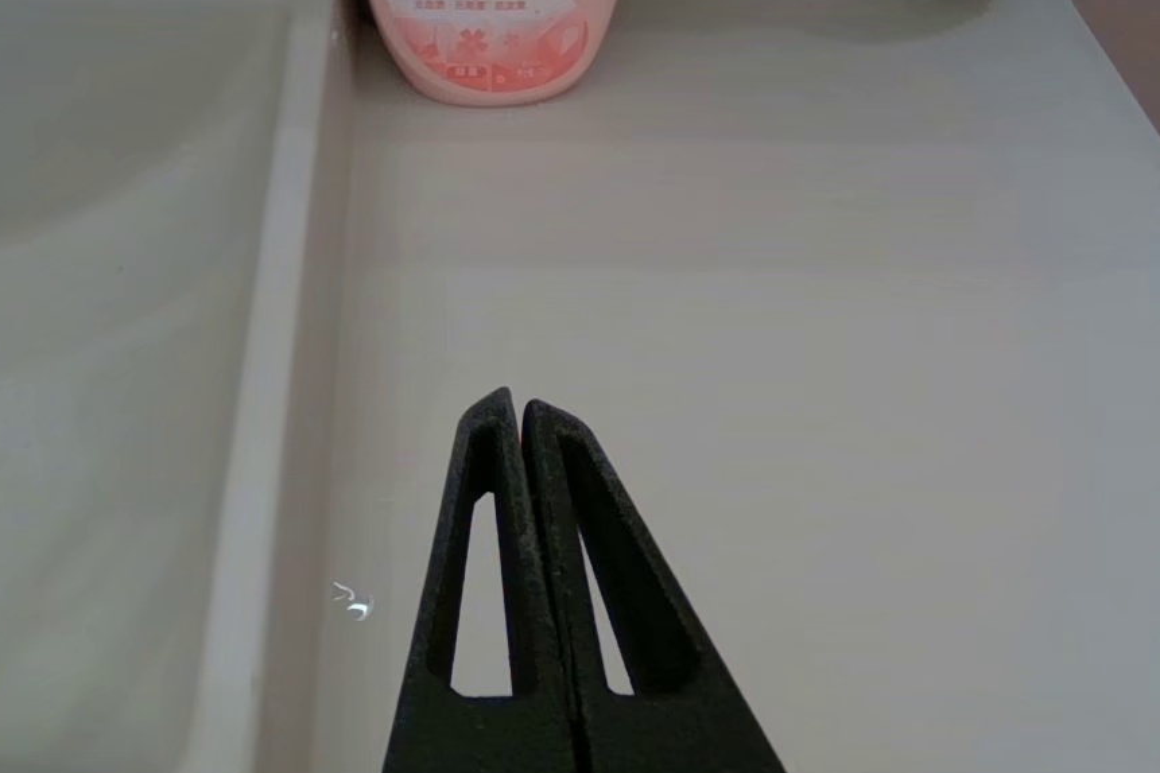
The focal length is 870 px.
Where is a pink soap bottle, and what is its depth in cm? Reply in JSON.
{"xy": [492, 37], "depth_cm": 36.6}
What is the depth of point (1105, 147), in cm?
38.5
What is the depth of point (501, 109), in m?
0.396
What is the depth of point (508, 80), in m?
0.381
